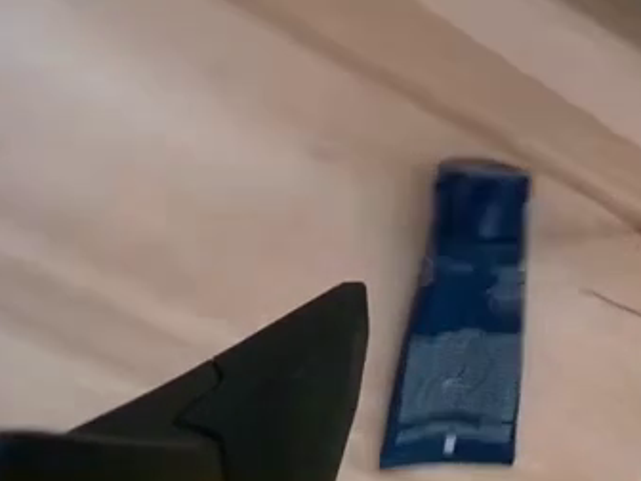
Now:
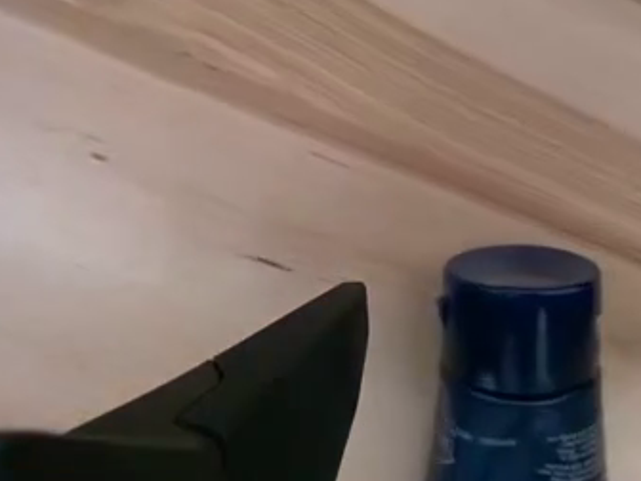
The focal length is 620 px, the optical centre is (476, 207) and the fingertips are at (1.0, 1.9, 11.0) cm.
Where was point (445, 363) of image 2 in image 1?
[434, 220]
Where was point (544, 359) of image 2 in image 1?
[495, 220]
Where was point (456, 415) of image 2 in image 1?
[438, 251]
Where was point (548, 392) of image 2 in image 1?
[495, 240]
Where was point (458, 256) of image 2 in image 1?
[443, 161]
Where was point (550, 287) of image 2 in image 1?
[501, 177]
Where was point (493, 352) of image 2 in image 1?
[465, 213]
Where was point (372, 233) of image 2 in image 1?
[392, 140]
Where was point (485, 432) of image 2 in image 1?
[455, 262]
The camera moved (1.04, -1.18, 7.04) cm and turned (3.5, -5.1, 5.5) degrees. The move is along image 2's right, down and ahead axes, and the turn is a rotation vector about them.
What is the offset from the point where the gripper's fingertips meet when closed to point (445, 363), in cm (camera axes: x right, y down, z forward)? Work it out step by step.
Match in image 1: (434, 220)
Lens distortion: small
Corrected for the turn = (434, 220) rotated by (-3.5, 5.1, -5.5) degrees = (492, 259)
Shift in y = 259 - 363 = -104 px
Pixels from centre = 259 - 207 = 52 px
Depth = (focal length × move down - pixels from centre × move ahead) / shift = (620 × (-1.18) - 52 × 7.04) / (-104) = (-731.6 - 366.08) / (-104) = -1097.68 / (-104) = 10.6 cm
Right of the camera = (x - centre x) × depth / focal length = (445 - 476) × 10.6 / 620 = -0.5 cm
Down from the camera = (y - centre y) × depth / focal length = (363 - 207) × 10.6 / 620 = 2.7 cm
Offset = (right, down, depth) - fingertips = (-0.5, 2.7, 10.6) - (1.0, 1.9, 11.0) = (-1.5, 0.8, -0.4) cm
Between the fingers? yes
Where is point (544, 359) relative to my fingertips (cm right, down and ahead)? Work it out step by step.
Match in image 1: (495, 220)
Lens distortion: small
Corrected for the turn = (495, 220) rotated by (-3.5, 5.1, -5.5) degrees = (554, 254)
Shift in y = 254 - 359 = -105 px
Pixels from centre = 254 - 207 = 47 px
Depth = (focal length × move down - pixels from centre × move ahead) / shift = (620 × (-1.18) - 47 × 7.04) / (-105) = (-731.6 - 330.88) / (-105) = -1062.48 / (-105) = 10.1 cm
Right of the camera = (x - centre x) × depth / focal length = (544 - 476) × 10.1 / 620 = 1.1 cm
Down from the camera = (y - centre y) × depth / focal length = (359 - 207) × 10.1 / 620 = 2.5 cm
Offset = (right, down, depth) - fingertips = (1.1, 2.5, 10.1) - (1.0, 1.9, 11.0) = (0.1, 0.6, -0.9) cm
Between the fingers? yes
